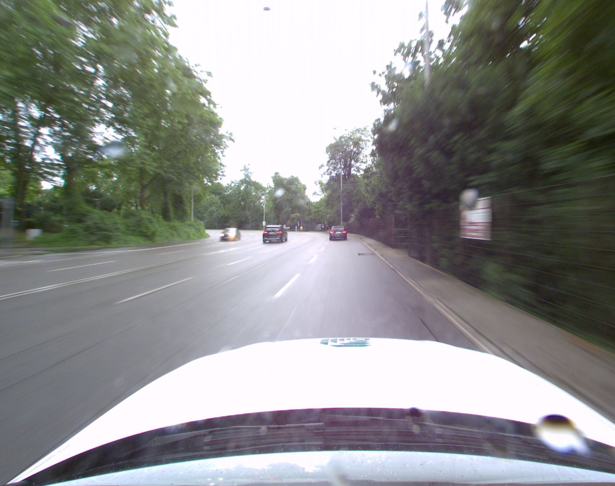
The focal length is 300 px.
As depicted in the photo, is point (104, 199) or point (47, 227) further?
point (104, 199)

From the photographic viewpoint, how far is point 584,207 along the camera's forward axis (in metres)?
4.03

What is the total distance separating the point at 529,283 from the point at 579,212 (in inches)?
118

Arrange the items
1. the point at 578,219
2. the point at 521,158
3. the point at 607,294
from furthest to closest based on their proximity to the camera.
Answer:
the point at 521,158, the point at 578,219, the point at 607,294

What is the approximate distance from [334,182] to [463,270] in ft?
176

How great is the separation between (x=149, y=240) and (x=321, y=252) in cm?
2267

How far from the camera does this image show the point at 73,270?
470 inches

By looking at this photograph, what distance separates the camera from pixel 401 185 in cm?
1128

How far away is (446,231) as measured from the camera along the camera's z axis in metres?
8.43

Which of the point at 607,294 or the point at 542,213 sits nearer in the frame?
the point at 607,294

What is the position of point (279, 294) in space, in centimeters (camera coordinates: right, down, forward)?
(-57, 114, 710)

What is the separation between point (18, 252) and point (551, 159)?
26.8 metres

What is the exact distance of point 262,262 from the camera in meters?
13.2

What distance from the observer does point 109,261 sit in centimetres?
1465

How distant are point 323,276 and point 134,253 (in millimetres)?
14420

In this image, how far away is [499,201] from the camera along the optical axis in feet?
20.9

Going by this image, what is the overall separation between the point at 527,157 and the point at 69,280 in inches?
479

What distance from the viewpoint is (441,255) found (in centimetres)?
863

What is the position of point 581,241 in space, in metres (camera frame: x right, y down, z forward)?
(4.24, -0.01, 4.28)

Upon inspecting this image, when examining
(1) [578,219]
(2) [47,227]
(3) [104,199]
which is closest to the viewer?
(1) [578,219]

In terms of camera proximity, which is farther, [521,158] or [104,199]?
[104,199]

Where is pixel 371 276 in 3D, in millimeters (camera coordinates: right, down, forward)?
(1880, 958, 8713)

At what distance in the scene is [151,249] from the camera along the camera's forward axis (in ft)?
73.5
